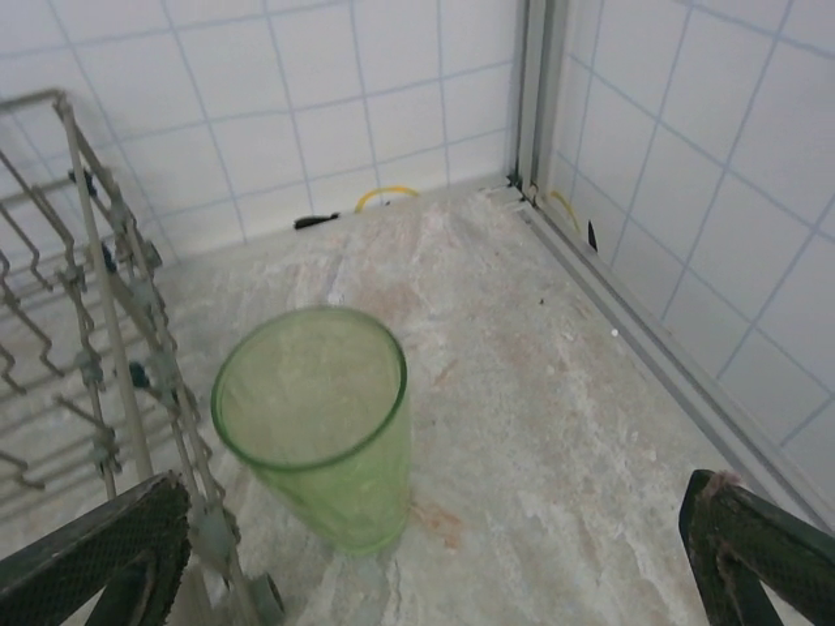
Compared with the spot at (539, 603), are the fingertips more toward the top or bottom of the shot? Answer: Top.
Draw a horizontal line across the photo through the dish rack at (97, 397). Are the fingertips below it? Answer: Yes.
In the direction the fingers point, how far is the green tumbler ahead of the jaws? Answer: 14.5cm.
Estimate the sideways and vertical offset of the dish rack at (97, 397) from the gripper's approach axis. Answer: 23.3cm to the left, 13.5cm down.
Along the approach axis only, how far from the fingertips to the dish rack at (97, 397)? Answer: 22.0cm.
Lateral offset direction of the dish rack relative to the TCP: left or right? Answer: Left.
